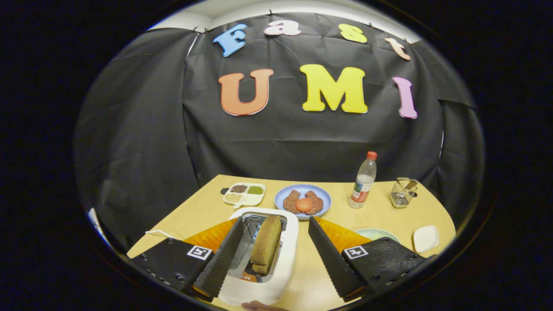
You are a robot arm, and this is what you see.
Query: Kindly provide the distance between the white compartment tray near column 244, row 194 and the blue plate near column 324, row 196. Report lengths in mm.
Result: 314 mm
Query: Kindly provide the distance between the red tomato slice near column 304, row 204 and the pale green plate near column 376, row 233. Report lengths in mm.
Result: 273 mm
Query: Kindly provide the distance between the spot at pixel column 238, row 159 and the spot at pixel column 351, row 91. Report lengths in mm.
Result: 782 mm
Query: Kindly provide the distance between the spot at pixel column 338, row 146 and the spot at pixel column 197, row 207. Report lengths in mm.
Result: 749 mm
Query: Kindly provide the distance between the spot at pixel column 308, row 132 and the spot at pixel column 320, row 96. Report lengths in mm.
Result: 234 mm
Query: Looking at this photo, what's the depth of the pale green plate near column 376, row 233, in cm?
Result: 26 cm
